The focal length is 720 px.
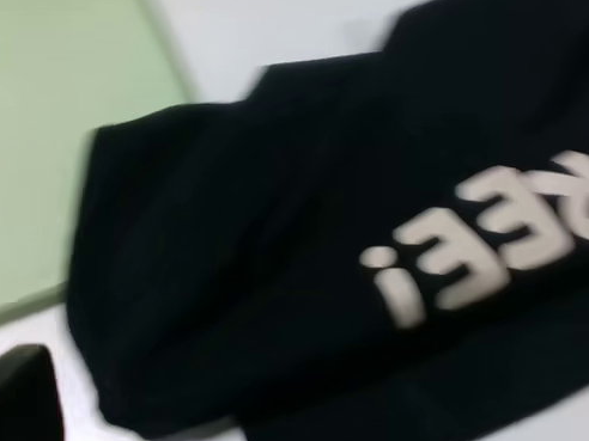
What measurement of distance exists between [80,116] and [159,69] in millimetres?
55

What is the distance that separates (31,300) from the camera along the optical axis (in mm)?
389

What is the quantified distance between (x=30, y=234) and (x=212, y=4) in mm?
185

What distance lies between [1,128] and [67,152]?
0.044 m

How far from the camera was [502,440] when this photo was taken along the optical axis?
1.092 feet

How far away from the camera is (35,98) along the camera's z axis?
446 millimetres

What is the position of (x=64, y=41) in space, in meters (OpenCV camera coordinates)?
(-0.144, -0.113, 0.465)

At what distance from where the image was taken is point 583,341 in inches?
13.33

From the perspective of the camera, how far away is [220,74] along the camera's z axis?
0.444 m

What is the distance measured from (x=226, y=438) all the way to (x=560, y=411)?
15.5 centimetres

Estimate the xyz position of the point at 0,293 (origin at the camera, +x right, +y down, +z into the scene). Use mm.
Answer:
(-153, 38, 391)

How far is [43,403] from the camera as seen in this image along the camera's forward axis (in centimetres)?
10.2

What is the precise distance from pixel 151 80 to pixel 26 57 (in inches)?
3.19

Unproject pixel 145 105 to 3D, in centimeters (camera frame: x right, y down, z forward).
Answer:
(-8.9, -6.9, 43.9)

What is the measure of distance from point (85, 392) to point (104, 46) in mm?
392

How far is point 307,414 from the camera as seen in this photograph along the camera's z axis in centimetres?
33.3

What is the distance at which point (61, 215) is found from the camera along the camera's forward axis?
408mm

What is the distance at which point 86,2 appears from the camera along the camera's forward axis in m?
0.480
